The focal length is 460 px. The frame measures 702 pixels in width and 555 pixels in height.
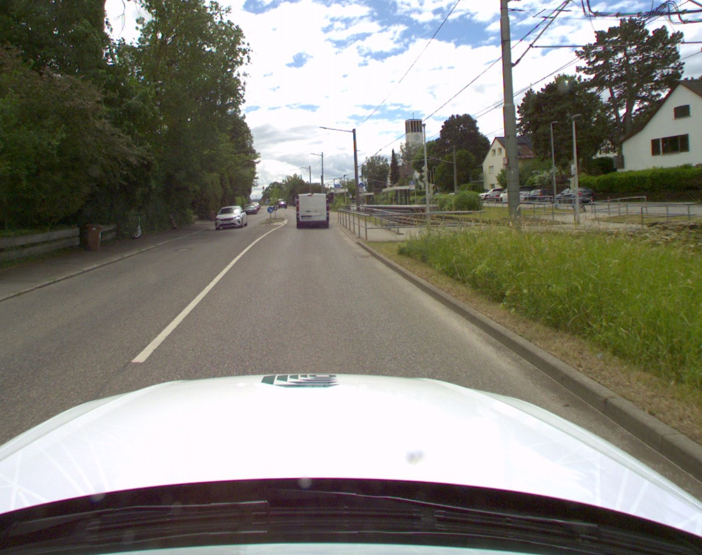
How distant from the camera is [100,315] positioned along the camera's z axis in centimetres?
618

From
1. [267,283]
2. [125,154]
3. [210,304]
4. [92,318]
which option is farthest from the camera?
[125,154]

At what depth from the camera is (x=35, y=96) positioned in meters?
10.9

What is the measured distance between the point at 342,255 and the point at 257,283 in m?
4.73

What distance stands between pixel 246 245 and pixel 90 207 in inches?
255

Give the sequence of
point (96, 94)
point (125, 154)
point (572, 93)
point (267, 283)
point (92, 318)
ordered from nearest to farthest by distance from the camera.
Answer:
point (92, 318), point (267, 283), point (96, 94), point (125, 154), point (572, 93)

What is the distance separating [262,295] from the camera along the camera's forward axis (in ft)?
24.5

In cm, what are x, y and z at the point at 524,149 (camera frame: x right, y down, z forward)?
(2654, -1988, 7289)

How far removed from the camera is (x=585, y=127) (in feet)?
199

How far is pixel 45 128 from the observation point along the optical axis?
11.8m

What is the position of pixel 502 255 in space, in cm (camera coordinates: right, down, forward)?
(206, -34, 674)

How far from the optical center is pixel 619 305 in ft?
15.6

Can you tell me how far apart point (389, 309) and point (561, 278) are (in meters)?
2.24

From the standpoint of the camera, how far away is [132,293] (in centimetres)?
779

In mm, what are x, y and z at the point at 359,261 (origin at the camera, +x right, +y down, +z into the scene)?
(158, -433, 11587)

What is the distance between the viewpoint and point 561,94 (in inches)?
2440

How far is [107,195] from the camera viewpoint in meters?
16.8

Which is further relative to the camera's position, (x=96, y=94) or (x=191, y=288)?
(x=96, y=94)

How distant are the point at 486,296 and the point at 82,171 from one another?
12526mm

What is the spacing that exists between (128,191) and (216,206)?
30.6 m

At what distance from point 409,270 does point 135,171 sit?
12.7m

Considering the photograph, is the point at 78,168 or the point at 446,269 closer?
the point at 446,269

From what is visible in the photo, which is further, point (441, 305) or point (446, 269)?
point (446, 269)
